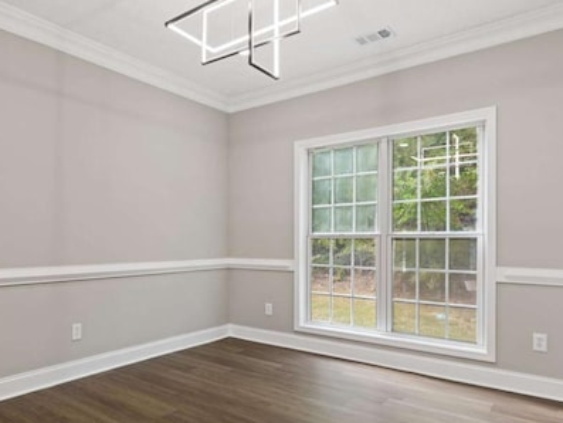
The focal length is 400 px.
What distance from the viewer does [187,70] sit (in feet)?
13.2

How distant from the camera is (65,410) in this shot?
7.97 feet

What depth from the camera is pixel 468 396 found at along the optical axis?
316cm

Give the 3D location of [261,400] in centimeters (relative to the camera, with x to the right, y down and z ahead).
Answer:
(-15, 139, 283)

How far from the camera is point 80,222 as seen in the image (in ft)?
10.4

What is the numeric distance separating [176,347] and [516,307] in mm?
3039

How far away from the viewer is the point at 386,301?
3949 millimetres

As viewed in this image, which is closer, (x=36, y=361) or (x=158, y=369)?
(x=36, y=361)

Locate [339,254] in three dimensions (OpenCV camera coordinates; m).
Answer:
(0.57, 0.47, 4.29)

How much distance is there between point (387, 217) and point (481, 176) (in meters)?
0.81

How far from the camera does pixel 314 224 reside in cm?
447

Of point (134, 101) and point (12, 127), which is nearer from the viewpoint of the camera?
point (12, 127)

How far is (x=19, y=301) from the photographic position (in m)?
2.72

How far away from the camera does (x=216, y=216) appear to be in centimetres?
469

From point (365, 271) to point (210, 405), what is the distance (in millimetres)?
2079

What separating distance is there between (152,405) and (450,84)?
11.6 ft

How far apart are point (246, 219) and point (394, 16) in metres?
2.46

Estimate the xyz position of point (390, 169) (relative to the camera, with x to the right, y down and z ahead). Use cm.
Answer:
(99, -38, 405)

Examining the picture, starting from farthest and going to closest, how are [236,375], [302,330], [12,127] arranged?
[302,330] > [236,375] > [12,127]

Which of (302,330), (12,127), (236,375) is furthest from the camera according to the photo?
(302,330)

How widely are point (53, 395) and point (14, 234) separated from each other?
4.08ft

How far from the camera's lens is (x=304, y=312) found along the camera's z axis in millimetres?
4341
